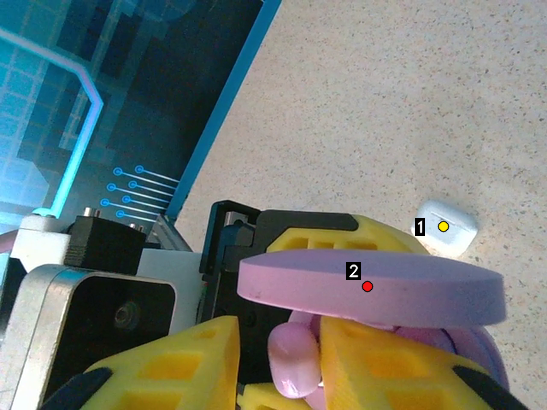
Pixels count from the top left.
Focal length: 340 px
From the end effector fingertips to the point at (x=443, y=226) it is 11 inches.
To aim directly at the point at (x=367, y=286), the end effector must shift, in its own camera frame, up.
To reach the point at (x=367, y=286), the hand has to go right.
